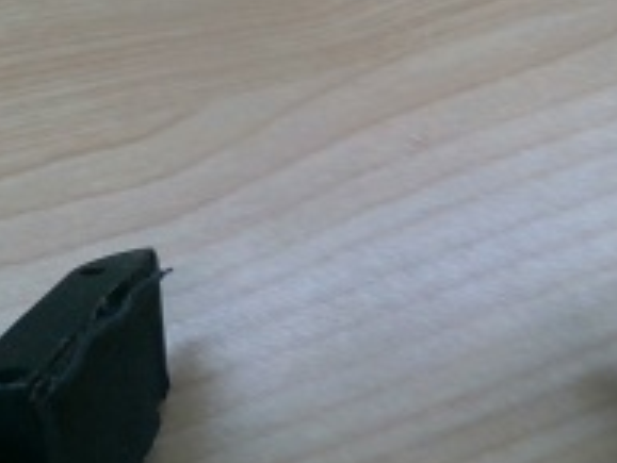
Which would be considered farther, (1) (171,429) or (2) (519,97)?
(2) (519,97)

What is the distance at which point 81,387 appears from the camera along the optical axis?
0.226 ft

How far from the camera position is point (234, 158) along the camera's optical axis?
0.415 feet

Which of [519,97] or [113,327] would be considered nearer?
[113,327]

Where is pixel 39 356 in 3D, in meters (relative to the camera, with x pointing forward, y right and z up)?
(0.067, -0.026, -0.012)

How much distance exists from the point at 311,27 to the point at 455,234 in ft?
0.178

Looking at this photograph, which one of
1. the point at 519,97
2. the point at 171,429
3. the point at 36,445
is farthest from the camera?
the point at 519,97

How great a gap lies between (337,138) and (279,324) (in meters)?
0.038

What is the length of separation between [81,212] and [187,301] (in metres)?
0.026

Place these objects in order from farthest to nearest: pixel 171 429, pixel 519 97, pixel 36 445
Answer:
pixel 519 97 → pixel 171 429 → pixel 36 445

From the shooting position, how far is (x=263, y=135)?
129 mm

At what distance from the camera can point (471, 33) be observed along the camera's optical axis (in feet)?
0.459

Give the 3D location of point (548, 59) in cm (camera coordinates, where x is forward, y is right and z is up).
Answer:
(13.6, 4.7, 3.4)

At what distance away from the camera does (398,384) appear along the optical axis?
0.105 m

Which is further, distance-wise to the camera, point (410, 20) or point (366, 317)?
point (410, 20)

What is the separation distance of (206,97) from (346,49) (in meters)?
0.029

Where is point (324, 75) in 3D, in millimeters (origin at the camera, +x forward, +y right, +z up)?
(136, 3, 30)

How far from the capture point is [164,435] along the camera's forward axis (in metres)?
0.102

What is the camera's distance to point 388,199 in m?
0.121

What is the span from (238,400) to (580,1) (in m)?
0.107

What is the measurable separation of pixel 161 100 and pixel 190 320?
0.046 metres

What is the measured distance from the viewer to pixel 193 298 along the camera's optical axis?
113 mm

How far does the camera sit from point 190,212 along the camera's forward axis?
4.77 inches
